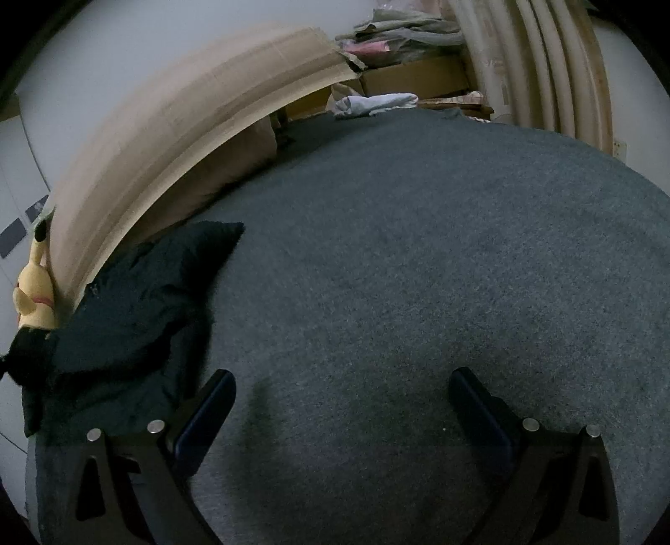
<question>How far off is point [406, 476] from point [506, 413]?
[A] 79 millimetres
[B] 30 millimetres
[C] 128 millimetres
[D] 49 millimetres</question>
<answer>D</answer>
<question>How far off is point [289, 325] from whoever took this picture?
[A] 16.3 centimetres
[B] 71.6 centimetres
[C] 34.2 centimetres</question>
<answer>A</answer>
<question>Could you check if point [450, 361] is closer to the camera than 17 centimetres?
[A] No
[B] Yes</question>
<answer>B</answer>
